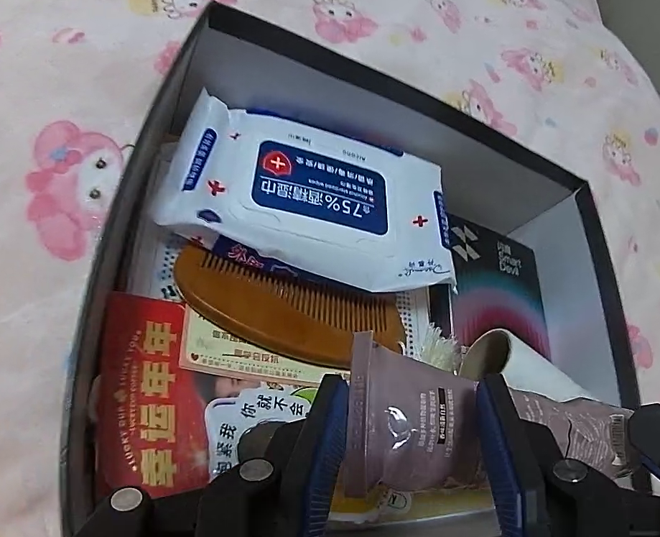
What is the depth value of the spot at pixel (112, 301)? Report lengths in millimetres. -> 181 millimetres
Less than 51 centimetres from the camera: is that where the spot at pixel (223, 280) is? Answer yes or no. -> yes
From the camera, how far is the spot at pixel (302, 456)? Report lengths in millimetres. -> 84 millimetres
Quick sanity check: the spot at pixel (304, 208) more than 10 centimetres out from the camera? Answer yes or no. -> yes
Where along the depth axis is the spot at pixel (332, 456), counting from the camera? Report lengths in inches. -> 3.7 inches
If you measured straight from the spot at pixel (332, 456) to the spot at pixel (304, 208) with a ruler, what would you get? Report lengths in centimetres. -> 14.7 centimetres
